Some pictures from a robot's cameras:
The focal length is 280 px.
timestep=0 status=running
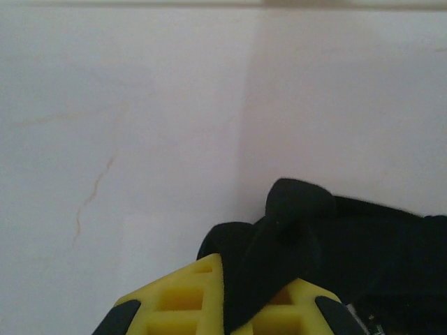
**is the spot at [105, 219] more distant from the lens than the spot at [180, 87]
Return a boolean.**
false

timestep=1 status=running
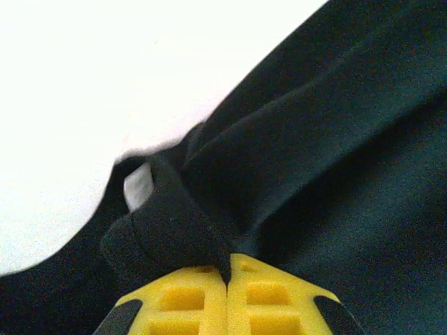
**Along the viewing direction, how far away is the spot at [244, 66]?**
Depth: 0.329 m.

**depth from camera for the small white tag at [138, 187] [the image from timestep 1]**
0.225 m from the camera.

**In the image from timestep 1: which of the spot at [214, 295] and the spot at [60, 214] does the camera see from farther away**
The spot at [60, 214] is the more distant one.

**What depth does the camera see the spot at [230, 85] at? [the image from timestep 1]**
About 0.311 m.

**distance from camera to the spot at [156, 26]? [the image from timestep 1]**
Around 0.302 m.

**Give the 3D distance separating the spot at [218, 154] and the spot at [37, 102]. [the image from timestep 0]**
Looks like 0.220 m.

